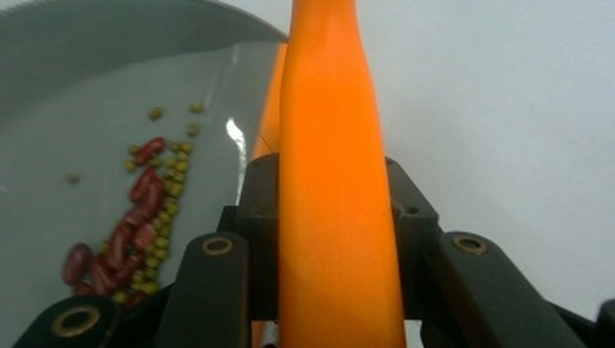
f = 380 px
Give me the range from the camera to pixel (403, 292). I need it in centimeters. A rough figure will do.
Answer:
8
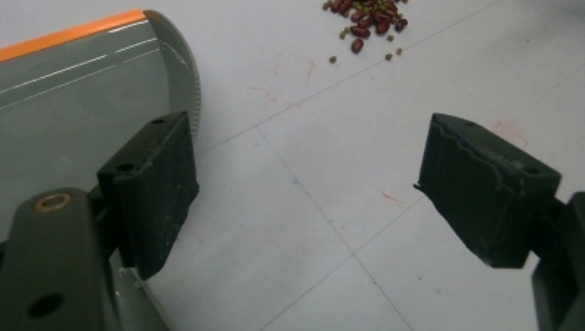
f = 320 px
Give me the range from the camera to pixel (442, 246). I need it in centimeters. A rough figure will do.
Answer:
18
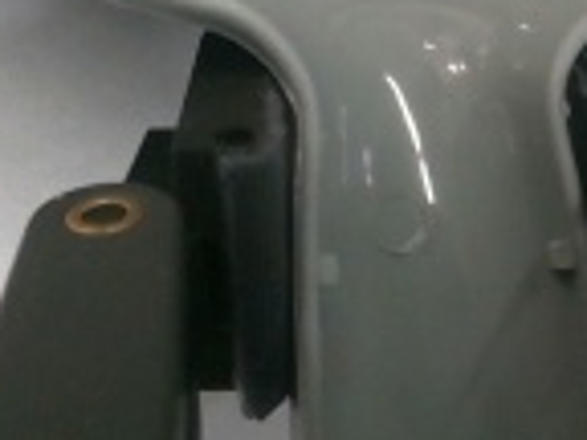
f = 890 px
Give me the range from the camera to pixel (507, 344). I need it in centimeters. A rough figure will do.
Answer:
8
